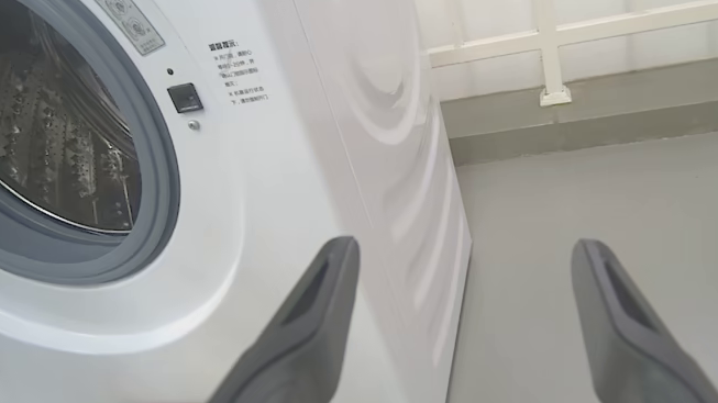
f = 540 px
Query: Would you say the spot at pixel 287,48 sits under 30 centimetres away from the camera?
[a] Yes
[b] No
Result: [b]
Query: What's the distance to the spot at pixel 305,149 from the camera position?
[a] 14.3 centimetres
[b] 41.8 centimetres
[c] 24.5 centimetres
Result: [b]
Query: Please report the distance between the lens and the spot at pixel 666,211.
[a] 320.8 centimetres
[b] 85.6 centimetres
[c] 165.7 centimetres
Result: [b]
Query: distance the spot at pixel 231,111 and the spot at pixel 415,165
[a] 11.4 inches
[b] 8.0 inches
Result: [a]
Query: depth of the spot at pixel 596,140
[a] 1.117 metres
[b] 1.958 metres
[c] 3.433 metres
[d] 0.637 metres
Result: [a]
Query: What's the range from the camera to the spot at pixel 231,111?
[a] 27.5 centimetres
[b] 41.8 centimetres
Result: [b]
